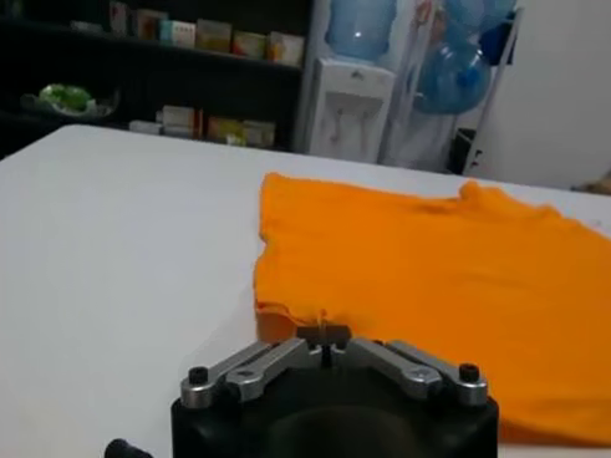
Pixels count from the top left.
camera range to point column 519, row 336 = 1.2 feet
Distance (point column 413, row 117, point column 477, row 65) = 1.7 feet
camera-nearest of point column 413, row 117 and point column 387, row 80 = Point column 387, row 80
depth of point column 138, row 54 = 6.1 feet
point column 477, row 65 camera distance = 5.2 feet
